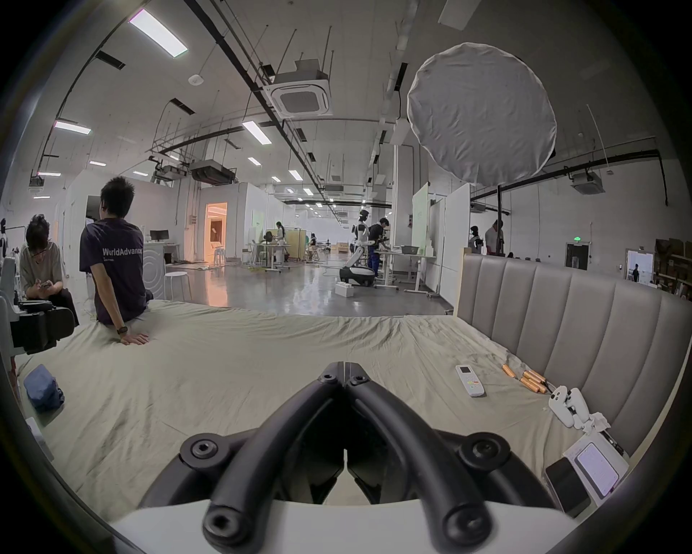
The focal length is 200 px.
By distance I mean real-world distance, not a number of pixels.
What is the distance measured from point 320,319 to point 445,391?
0.646 m

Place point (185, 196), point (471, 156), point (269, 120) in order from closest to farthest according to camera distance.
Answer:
1. point (471, 156)
2. point (269, 120)
3. point (185, 196)

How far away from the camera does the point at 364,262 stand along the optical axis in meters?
4.496

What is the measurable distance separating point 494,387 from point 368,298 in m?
2.886

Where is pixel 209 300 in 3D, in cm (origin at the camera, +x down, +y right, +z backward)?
(35.9, -213.2, -272.0)

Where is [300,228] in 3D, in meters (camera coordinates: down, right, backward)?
(-1.739, -1.630, -7.002)

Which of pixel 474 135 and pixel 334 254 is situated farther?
pixel 334 254

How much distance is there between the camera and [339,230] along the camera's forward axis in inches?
272.32

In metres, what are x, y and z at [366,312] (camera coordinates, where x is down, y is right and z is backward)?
(0.455, 0.265, -2.628)

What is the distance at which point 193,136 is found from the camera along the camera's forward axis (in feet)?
14.491

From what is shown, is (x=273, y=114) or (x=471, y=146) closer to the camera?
(x=471, y=146)

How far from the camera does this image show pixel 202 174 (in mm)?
5192

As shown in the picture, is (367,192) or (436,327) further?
(367,192)

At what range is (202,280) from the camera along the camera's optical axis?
13.264 ft

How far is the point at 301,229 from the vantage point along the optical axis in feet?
22.397

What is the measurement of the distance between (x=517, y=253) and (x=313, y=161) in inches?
353.17

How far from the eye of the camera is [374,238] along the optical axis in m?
4.171

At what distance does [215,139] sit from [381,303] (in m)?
7.454

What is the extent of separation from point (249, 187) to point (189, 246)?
314.5 cm

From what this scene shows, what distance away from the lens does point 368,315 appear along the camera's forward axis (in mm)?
2497

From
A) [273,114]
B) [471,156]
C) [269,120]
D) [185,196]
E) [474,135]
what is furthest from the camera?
[185,196]

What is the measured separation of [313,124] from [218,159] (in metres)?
3.612

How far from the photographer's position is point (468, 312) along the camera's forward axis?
0.896 meters
